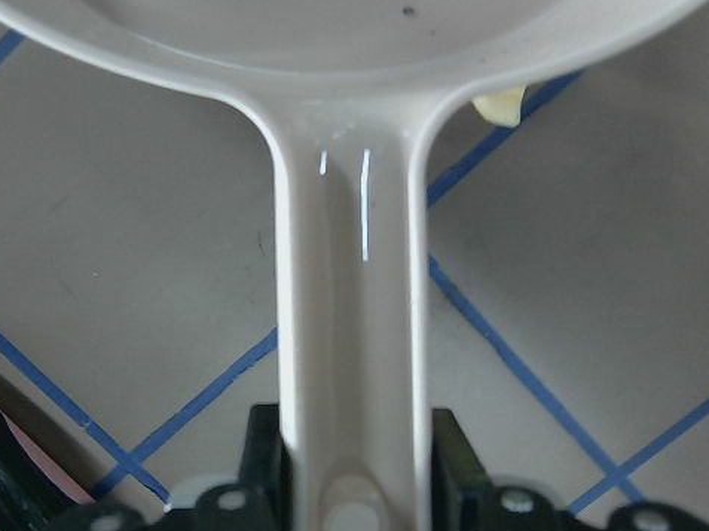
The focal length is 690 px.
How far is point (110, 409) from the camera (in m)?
0.446
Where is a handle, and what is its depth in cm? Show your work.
Pixel: (350, 168)
Endpoints: (281, 385), (425, 376)
Size in pixels = sqrt((425 - 281)^2 + (385 - 376)^2) = 144 px
Physical size ≈ 2.9 cm
Distance from the camera = focal length * physical size / size in pixels = 690 * 2.9 / 144 = 13.9 cm
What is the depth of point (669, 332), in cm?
45.1
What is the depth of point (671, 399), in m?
0.457
